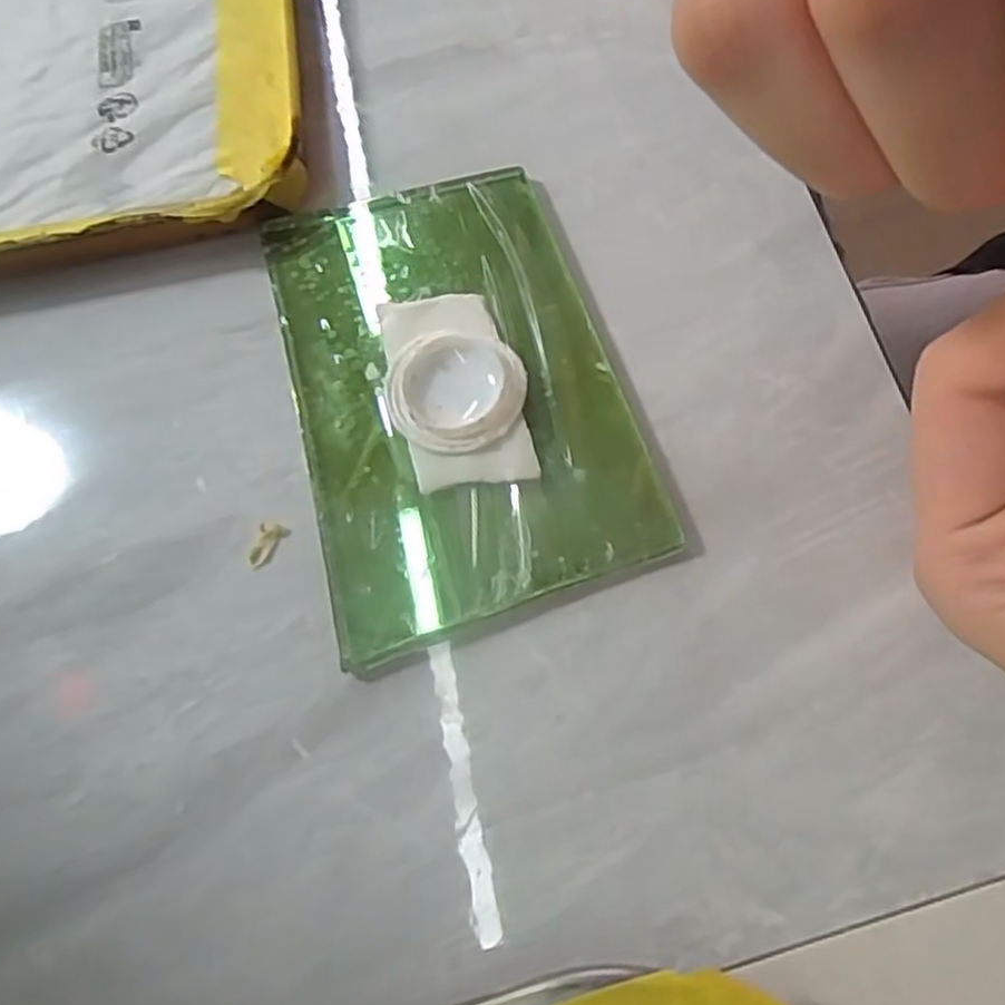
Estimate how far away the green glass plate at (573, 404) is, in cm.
17.0
